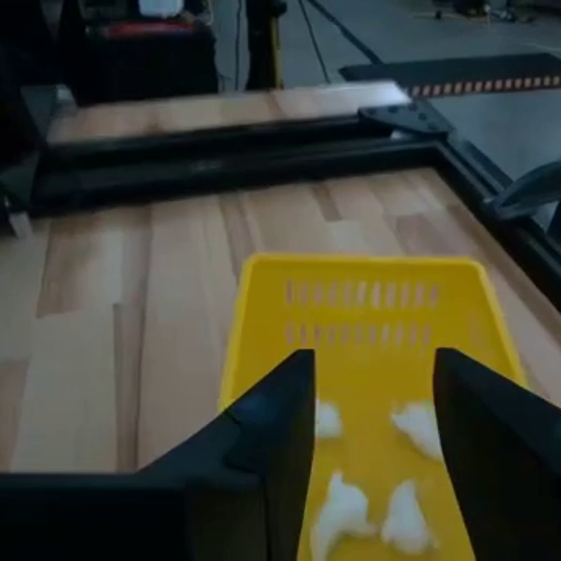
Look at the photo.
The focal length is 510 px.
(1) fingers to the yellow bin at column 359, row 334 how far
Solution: 15.1 centimetres
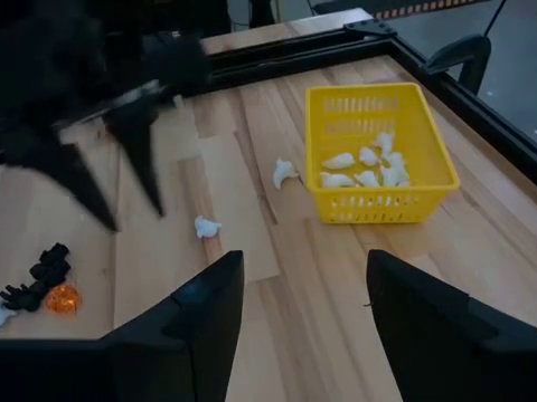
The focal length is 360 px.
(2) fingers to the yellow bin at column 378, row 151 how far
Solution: 29.4 centimetres
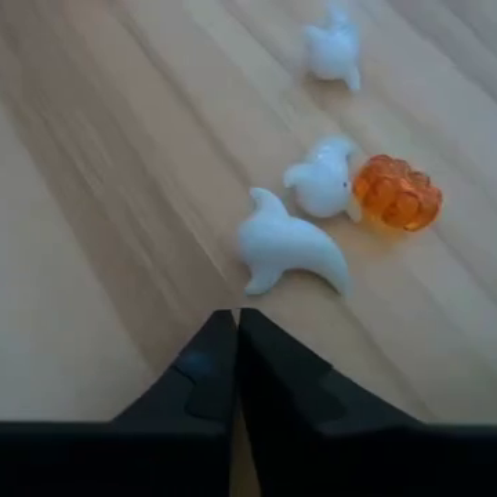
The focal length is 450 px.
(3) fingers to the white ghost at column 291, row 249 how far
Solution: 2.5 centimetres
